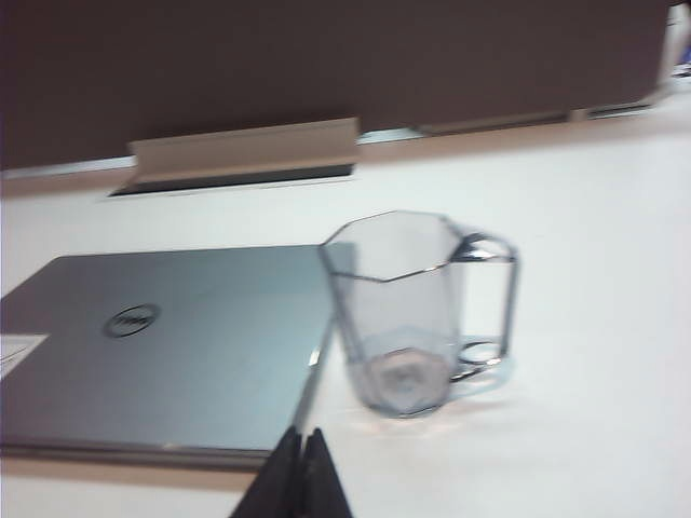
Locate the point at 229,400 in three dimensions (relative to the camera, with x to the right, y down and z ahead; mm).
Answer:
(-75, 88, 303)

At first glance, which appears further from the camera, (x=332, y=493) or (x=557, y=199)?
(x=557, y=199)

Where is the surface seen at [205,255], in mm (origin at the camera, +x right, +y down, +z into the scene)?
(-141, -2, 476)

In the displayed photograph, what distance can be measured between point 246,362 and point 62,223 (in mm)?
478

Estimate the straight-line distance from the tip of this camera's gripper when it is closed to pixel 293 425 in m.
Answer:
0.20

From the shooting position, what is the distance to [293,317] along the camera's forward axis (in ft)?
1.21

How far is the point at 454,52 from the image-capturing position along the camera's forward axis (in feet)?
2.23

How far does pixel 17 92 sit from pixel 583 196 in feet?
2.85

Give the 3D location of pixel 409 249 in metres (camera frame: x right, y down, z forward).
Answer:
(0.037, -0.005, 0.314)

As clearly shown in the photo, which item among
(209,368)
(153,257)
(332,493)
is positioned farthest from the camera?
(153,257)

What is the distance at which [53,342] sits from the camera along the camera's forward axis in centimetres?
38.2

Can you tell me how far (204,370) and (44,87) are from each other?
70.7 cm

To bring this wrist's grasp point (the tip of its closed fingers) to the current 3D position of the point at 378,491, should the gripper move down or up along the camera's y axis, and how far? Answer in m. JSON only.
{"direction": "down", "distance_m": 0.084}

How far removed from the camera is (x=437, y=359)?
0.28 m

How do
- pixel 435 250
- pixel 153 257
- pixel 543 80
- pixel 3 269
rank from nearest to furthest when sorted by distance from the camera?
1. pixel 435 250
2. pixel 153 257
3. pixel 3 269
4. pixel 543 80

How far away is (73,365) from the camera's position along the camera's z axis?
1.162 ft

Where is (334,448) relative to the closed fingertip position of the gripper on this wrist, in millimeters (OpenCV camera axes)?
(-1, 73, 187)

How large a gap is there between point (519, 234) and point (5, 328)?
0.46 metres

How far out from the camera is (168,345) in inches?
14.12

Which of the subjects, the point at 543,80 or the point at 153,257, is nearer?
the point at 153,257

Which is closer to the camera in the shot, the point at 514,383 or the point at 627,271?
the point at 514,383

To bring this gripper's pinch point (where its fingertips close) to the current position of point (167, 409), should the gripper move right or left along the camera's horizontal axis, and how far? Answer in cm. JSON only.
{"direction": "left", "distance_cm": 10.4}

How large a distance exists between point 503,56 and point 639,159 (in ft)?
0.75

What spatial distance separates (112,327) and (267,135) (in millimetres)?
435

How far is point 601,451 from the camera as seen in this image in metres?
0.26

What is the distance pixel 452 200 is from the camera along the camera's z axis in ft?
1.81

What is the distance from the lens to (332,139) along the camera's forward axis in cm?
73.8
